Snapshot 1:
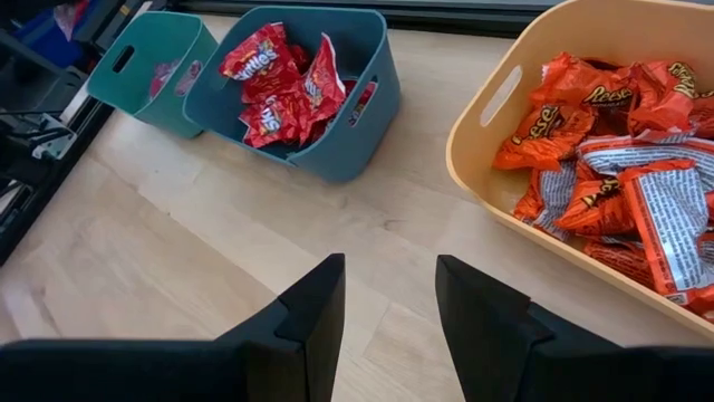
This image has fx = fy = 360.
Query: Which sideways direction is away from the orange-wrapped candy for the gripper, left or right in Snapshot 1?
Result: Left
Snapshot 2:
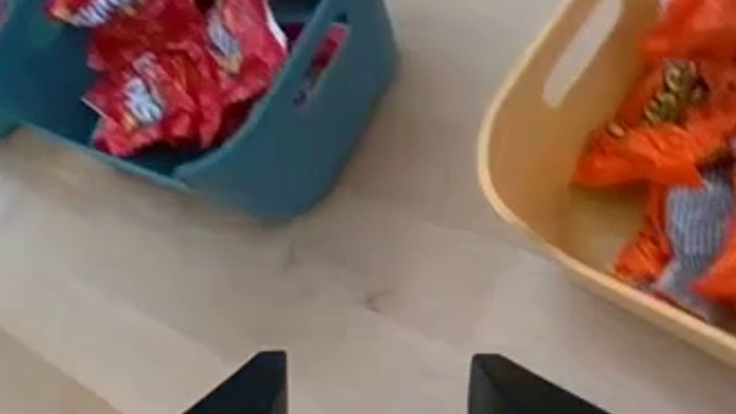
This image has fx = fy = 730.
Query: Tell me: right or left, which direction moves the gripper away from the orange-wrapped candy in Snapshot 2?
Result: Left
